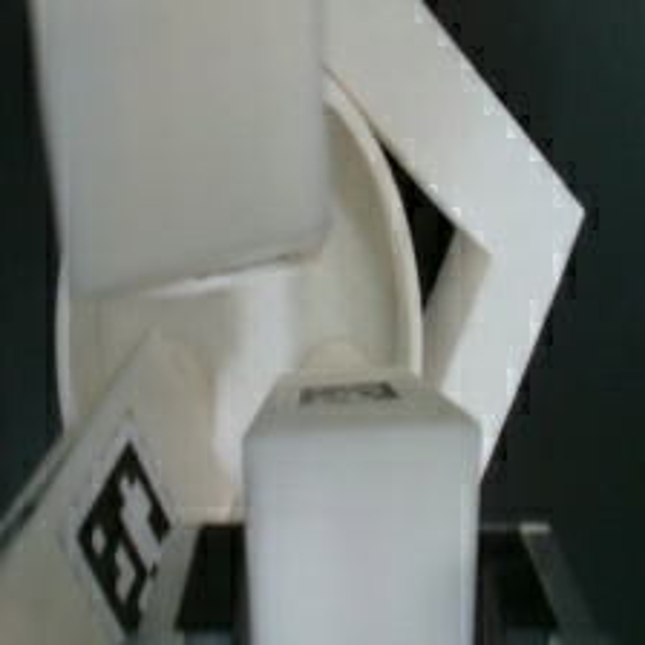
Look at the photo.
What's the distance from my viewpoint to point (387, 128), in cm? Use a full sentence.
Point (387, 128) sits 12.0 cm from the camera.
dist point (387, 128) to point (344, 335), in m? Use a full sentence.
In the real scene, point (387, 128) and point (344, 335) are separated by 0.044 m, point to point.
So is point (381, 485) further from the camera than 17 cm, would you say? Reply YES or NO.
NO
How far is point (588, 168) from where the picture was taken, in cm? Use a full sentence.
The z-distance from the camera to point (588, 168) is 15.7 cm.
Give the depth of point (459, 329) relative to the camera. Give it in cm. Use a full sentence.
The distance between the lens and point (459, 329) is 13.3 cm.
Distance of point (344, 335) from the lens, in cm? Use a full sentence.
Along the camera's viewing axis, point (344, 335) is 14.9 cm out.
